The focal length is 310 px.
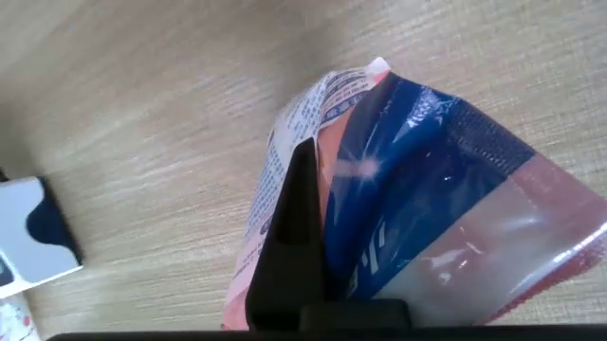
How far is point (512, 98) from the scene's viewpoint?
17.3 cm

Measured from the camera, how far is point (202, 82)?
23.8cm

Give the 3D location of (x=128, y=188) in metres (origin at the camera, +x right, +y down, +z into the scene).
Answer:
(-0.162, 0.018, 0.287)

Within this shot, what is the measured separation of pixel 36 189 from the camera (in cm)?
31.3

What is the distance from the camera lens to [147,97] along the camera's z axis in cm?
26.0

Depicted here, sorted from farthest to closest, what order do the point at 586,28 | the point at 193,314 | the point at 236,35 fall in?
the point at 193,314, the point at 236,35, the point at 586,28

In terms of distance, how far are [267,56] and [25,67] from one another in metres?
0.275

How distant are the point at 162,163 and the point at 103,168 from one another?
0.075m

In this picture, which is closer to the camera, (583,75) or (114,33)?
(583,75)

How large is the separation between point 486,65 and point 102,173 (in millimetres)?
326

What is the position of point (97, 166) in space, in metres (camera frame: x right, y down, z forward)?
(-0.199, -0.003, 0.297)

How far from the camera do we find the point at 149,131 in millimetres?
265

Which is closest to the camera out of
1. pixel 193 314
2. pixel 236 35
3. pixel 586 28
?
pixel 586 28

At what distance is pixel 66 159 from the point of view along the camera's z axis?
12.29 inches

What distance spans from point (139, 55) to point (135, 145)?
0.077 metres

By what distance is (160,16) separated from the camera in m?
0.241

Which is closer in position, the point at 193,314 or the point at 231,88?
the point at 231,88

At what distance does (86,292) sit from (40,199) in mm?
111

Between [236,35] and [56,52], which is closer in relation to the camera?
[236,35]

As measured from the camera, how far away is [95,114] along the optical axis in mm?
286

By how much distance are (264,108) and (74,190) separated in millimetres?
235

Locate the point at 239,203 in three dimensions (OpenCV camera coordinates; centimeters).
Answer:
(-5.0, 2.7, 24.6)

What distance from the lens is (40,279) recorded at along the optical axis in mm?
297
